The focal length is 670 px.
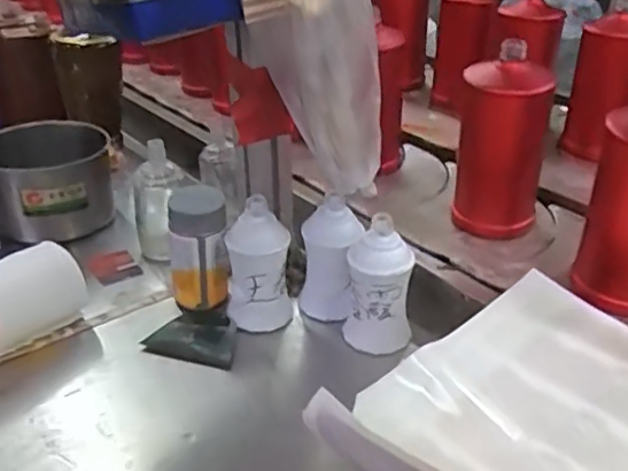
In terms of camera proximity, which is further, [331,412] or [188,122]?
[188,122]

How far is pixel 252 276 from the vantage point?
589 millimetres

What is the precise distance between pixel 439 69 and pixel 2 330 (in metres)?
0.741

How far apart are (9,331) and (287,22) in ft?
1.148

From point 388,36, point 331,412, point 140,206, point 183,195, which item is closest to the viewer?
point 331,412

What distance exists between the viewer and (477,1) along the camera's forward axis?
3.099ft

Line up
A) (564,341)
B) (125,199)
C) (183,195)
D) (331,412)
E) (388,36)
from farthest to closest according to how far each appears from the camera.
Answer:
(125,199) → (388,36) → (183,195) → (564,341) → (331,412)

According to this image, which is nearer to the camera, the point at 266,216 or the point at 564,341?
the point at 564,341

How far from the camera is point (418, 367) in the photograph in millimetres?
451

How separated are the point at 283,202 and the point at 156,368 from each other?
200 millimetres

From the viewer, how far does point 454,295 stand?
1.976ft

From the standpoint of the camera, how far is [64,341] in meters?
0.597

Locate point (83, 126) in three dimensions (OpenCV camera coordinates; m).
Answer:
(-0.271, -0.127, 0.794)

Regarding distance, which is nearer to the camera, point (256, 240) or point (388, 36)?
point (256, 240)

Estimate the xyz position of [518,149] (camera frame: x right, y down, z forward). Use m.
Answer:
(0.204, -0.085, 0.661)

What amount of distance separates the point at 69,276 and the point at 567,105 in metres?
0.675

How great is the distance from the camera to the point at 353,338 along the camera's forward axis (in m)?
0.592

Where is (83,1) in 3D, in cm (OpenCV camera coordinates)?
(-15.9, -16.1, 46.6)

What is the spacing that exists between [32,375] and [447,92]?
2.415 feet

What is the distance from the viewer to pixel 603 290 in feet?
1.949

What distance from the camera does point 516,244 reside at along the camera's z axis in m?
0.686

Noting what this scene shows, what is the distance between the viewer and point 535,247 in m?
0.682

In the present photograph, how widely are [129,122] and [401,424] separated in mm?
758
